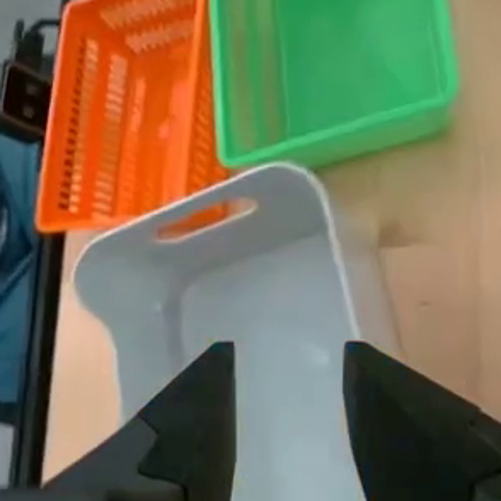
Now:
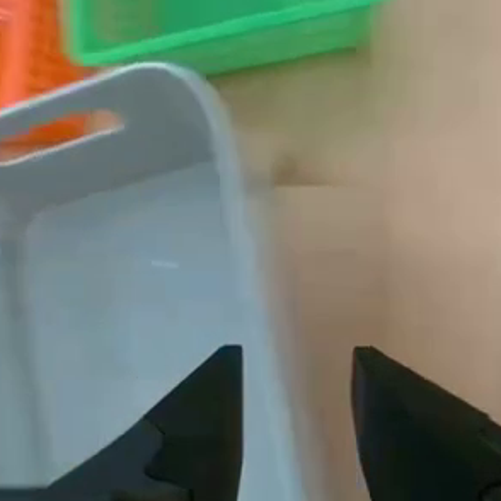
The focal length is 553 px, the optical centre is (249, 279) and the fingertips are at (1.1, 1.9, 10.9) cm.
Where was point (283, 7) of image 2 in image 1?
[373, 113]
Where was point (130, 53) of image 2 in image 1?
[262, 156]
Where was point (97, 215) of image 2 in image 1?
[238, 279]
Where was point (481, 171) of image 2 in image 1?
out of view
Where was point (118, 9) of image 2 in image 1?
[251, 124]
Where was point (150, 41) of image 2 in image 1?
[275, 147]
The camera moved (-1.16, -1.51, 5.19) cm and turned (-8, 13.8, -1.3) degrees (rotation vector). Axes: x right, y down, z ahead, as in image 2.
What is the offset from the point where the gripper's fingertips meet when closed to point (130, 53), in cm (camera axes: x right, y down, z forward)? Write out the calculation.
Same point in image 1: (262, 156)
Lens distortion: small, but the point shifts too little to triangulate reliably
Depth: about 18.2 cm
Right of the camera = (x - centre x) * depth / focal length = (130 - 249) * 18.2 / 553 = -3.9 cm
Down from the camera = (y - centre y) * depth / focal length = (53 - 279) * 18.2 / 553 = -7.4 cm
From the fingertips = (right, down, depth) - fingertips = (-3.9, -7.4, 18.2) - (1.1, 1.9, 10.9) = (-5.0, -9.3, 7.3) cm
If I closed now, would that point be between the fingertips? no
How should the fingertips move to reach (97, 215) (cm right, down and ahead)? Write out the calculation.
Same point in image 1: (238, 279)
Lens distortion: small
With the camera's turn undone = (238, 279) rotated by (8, -13.8, 1.3) degrees = (101, 198)
Parallax in y = 198 - 215 = -17 px
Pixels from centre = 198 - 279 = -81 px
Depth = (focal length * move down - pixels from centre * move ahead) / parallax = (553 * (-1.51) - (-81) * 5.19) / (-17) = (-835.03 - (-420.39)) / (-17) = -414.64 / (-17) = 24.4 cm
Right of the camera = (x - centre x) * depth / focal length = (97 - 249) * 24.4 / 553 = -6.7 cm
Down from the camera = (y - centre y) * depth / focal length = (215 - 279) * 24.4 / 553 = -2.8 cm
From the fingertips = (right, down, depth) - fingertips = (-6.7, -2.8, 24.4) - (1.1, 1.9, 10.9) = (-7.8, -4.7, 13.5) cm
If I closed now, would that point be between the fingertips? no
